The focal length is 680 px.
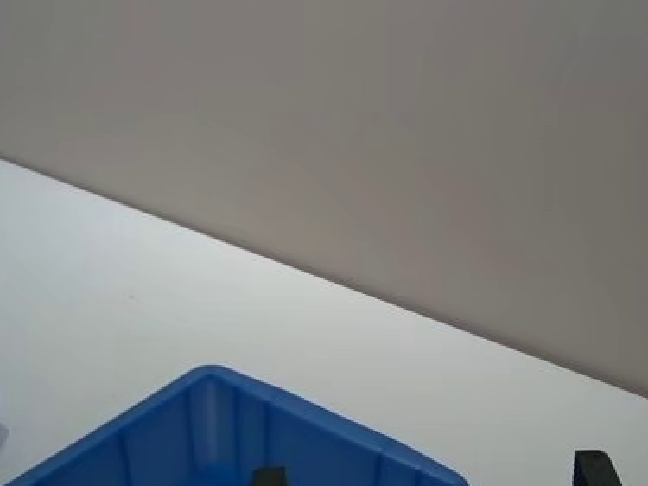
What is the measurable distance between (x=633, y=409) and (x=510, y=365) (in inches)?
4.03

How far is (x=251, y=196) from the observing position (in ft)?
2.311

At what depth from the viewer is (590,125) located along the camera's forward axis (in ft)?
1.585

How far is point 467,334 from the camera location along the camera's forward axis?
0.588 m

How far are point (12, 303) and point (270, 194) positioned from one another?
0.246m

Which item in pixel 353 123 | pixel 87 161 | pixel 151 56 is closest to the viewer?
pixel 353 123

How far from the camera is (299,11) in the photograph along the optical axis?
1.980 ft

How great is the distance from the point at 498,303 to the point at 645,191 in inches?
6.20

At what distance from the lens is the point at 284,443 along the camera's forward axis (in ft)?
1.261

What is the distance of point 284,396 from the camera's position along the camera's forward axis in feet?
1.265

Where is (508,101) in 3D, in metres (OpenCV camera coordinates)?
(0.141, -0.108, 0.516)

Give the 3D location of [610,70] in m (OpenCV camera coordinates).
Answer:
(0.200, -0.121, 0.464)

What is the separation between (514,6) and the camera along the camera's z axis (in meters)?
0.493

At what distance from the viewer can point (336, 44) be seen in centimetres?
59.2

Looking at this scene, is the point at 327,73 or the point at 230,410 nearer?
the point at 230,410

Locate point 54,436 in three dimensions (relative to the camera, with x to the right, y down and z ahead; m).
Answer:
(-0.172, 0.125, 0.452)

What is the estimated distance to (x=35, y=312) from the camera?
59.2 centimetres

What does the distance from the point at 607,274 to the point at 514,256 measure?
7.7cm

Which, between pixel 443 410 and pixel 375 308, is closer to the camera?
pixel 443 410

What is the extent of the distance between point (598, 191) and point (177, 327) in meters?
0.354

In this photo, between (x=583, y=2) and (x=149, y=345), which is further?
(x=149, y=345)

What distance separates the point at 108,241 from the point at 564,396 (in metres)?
0.472

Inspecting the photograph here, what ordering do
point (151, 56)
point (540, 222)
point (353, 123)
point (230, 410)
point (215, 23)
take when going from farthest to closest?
point (151, 56)
point (215, 23)
point (353, 123)
point (540, 222)
point (230, 410)
